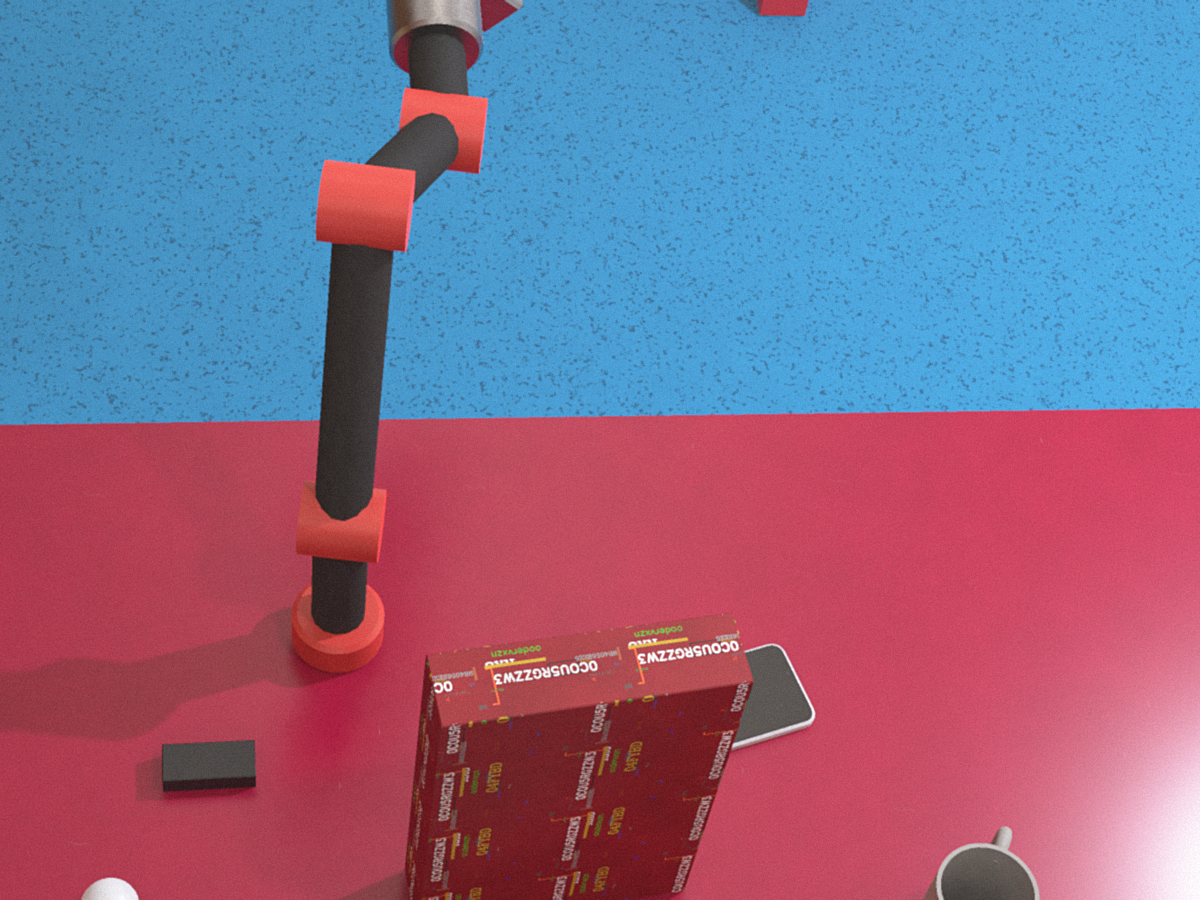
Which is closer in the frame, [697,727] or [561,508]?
[697,727]

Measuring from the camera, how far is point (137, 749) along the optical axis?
163.0cm

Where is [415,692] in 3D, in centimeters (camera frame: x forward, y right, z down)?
(168.4, -13.8, 18.2)

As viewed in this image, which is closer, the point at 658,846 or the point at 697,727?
the point at 697,727

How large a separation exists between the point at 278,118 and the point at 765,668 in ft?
4.678

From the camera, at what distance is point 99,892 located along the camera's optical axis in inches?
59.88

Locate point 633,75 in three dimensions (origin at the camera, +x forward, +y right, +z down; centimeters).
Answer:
(301.8, 4.5, -50.3)

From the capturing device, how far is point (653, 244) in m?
2.844

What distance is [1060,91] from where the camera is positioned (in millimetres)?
3094

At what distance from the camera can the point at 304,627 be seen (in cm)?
166.5

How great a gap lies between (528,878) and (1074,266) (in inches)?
63.45

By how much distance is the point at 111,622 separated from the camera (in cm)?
168.9

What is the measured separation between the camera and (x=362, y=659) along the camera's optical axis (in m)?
1.679

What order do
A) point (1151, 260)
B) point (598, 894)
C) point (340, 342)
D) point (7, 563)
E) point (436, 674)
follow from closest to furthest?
point (436, 674)
point (340, 342)
point (598, 894)
point (7, 563)
point (1151, 260)

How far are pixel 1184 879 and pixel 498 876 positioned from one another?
52.3 cm

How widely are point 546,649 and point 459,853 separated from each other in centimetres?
19.0

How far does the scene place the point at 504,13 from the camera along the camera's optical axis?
65.33 inches
